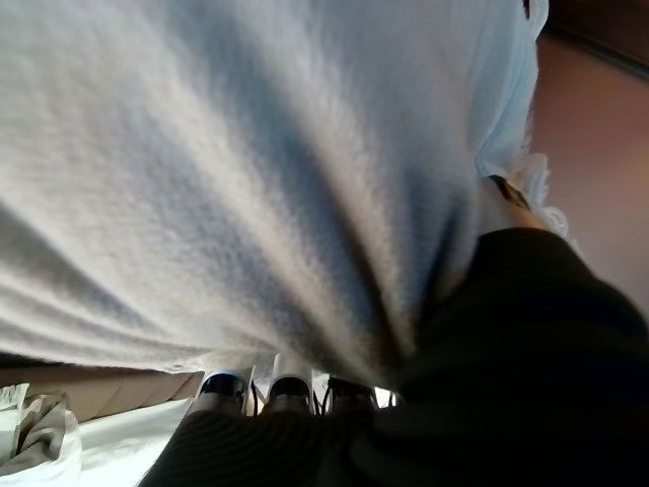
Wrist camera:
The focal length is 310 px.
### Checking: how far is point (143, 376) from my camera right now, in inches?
48.7 in

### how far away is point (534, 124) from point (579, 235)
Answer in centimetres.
33.5 cm

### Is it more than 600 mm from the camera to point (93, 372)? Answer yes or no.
Yes

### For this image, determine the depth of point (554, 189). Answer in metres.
0.826 m

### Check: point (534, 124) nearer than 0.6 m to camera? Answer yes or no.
No

